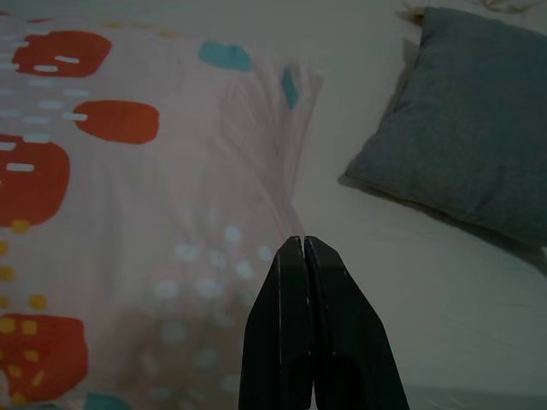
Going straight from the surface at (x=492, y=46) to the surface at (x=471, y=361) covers 417 millimetres.
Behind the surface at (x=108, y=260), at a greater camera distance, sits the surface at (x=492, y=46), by 267 millimetres.
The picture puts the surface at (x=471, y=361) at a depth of 350 millimetres.
